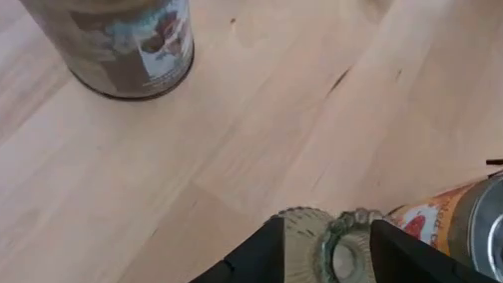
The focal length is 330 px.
With respect to the gripper, is the orange-labelled open can located at (501, 235) located on the left or on the right?
Answer: right
Which way in the onboard image, up or down, gets the tool pointing at the orange-labelled open can located at (501, 235)?
Answer: down
What forward advance puts the fingertips level with the orange-labelled open can located at (501, 235) in inches? Just the number.
Answer: 0.8
